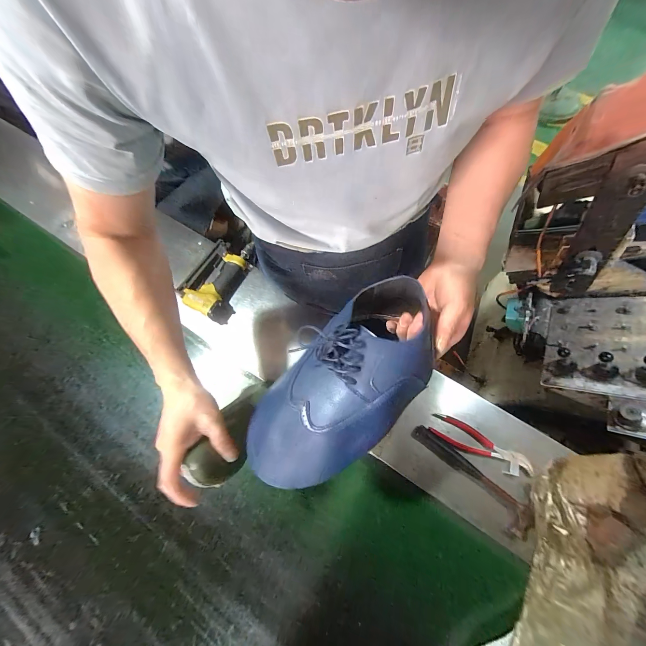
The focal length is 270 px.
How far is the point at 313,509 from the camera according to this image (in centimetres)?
55.1

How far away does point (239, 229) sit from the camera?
4.103ft

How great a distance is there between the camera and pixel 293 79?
184 millimetres

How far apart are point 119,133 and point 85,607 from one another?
78.1cm

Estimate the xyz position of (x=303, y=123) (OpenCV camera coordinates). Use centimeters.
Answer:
(-1.5, -15.5, 21.2)

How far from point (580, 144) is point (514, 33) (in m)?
0.384

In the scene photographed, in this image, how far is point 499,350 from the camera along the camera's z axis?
975 mm

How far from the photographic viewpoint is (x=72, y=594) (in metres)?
0.507

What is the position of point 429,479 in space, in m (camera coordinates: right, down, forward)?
(0.210, 0.309, 0.538)

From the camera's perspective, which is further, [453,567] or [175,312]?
[453,567]

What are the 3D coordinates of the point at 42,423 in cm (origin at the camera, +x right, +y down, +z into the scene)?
(-62.5, 22.4, 60.7)

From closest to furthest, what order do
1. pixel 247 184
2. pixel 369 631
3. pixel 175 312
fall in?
pixel 247 184, pixel 175 312, pixel 369 631

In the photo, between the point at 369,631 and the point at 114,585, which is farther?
the point at 369,631

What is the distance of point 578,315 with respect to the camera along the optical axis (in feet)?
2.205

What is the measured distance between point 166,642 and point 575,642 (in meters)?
0.661

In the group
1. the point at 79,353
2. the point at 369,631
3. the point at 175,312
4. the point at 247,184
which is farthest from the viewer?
the point at 79,353

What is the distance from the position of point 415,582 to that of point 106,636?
1.960ft

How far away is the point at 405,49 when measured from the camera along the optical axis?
0.182m

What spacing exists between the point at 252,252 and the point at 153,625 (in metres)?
0.774

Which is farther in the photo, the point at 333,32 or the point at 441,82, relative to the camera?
the point at 441,82

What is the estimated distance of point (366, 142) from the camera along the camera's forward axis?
0.772 ft

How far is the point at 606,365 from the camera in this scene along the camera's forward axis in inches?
22.32

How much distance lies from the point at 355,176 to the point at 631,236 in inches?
23.36
